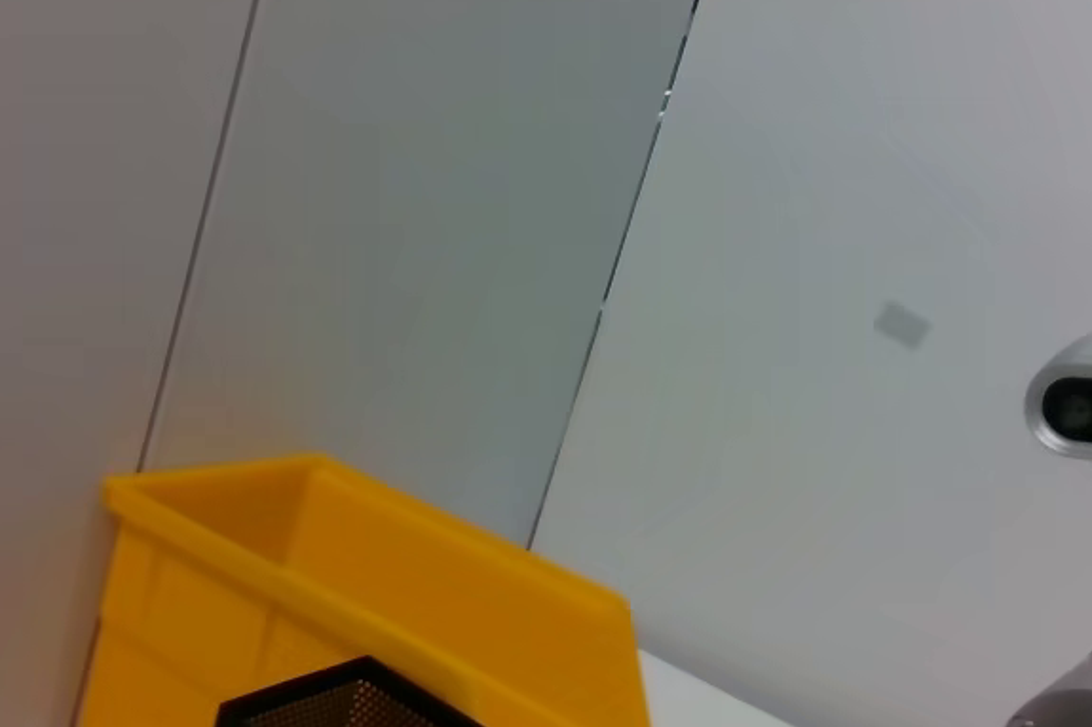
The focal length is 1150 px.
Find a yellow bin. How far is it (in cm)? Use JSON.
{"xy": [263, 574], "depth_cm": 43.6}
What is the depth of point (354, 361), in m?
0.603
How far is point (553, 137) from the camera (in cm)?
70.0
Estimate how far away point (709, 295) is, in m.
0.800
